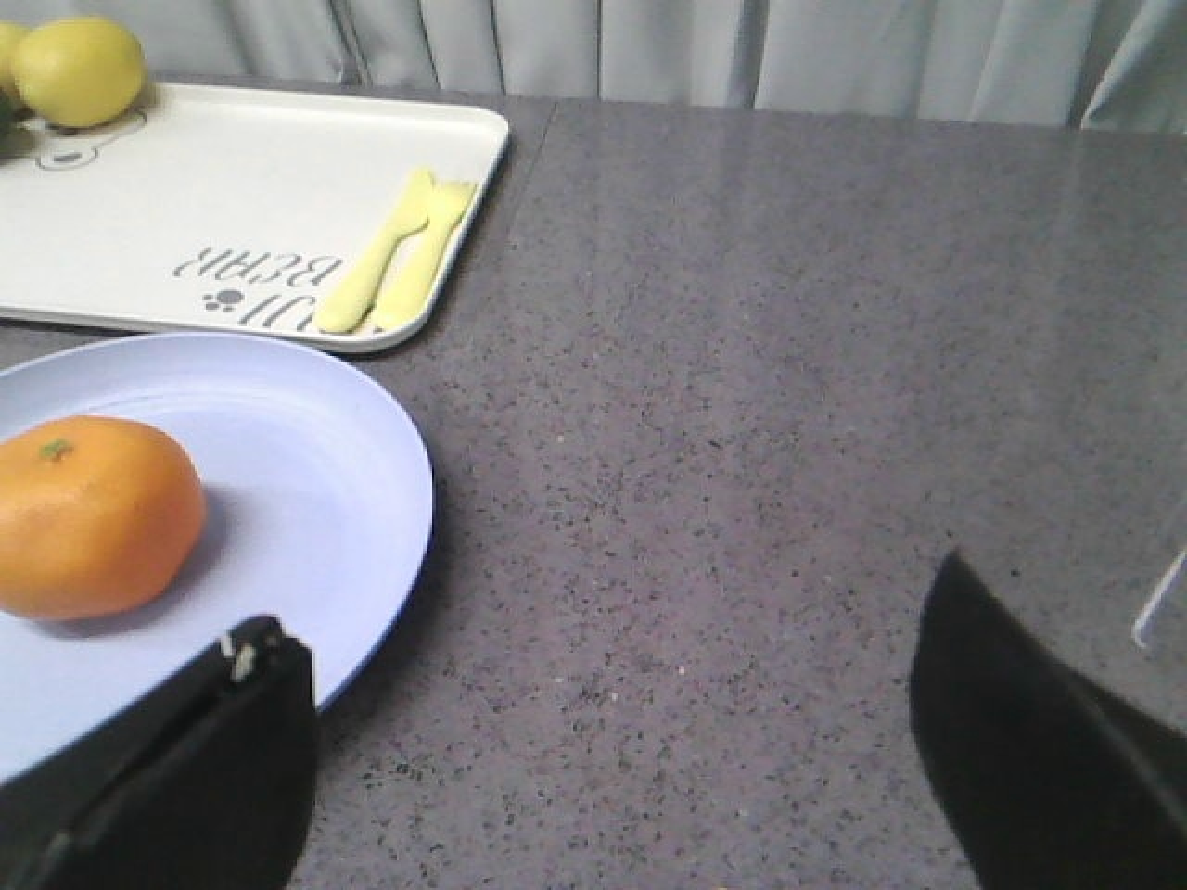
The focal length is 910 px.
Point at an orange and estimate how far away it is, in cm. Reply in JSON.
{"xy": [101, 492], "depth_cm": 30.1}
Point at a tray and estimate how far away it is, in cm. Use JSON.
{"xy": [212, 212], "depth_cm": 53.2}
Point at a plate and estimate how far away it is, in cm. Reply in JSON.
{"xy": [316, 471], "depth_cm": 37.6}
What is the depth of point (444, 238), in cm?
50.6
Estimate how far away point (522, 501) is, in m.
0.374
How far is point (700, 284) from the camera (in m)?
0.490
